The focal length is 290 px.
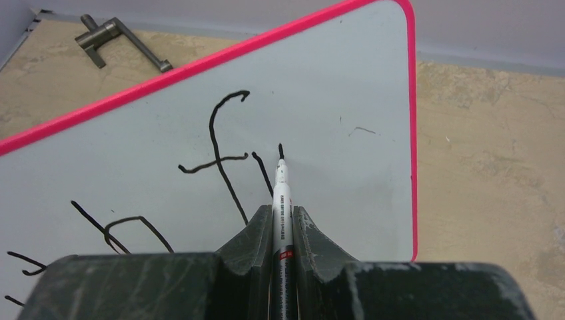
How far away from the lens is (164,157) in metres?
0.161

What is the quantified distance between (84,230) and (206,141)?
88 millimetres

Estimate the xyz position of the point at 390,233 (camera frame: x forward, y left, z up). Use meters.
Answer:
(0.278, -0.098, -0.067)

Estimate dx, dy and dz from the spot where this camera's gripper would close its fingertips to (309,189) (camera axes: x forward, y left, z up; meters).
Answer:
(0.064, -0.018, 0.008)

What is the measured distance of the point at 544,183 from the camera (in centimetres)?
38.0

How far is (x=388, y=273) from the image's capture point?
0.033 meters

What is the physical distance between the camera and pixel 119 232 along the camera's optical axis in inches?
6.91

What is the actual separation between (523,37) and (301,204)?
18.52 inches

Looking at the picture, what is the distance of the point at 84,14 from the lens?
1.828 feet

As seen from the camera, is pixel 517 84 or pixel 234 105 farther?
pixel 517 84

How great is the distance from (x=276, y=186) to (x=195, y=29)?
0.525 meters

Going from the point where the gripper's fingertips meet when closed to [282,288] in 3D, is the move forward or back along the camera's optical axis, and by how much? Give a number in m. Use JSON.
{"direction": "back", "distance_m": 0.046}

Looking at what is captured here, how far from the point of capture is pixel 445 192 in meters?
0.387

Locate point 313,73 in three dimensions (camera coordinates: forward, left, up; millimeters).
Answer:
(166, -15, 52)

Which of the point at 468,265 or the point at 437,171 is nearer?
the point at 468,265

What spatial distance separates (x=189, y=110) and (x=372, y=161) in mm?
137

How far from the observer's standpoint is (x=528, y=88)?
0.441 metres

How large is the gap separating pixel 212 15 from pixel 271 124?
1.533 feet

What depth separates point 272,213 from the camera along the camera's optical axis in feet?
0.422

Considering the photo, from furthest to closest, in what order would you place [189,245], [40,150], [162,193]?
[189,245] → [162,193] → [40,150]

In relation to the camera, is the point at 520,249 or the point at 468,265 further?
the point at 520,249

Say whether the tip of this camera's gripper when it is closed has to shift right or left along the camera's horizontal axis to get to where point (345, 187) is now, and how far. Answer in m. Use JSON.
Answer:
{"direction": "right", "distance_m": 0.046}

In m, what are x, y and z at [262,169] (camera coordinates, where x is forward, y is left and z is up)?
(0.188, 0.017, -0.003)

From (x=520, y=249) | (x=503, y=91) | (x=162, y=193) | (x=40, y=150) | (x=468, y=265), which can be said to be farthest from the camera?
(x=503, y=91)

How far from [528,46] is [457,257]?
0.357 meters

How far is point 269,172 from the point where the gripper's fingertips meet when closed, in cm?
4.9

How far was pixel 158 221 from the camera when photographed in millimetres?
181
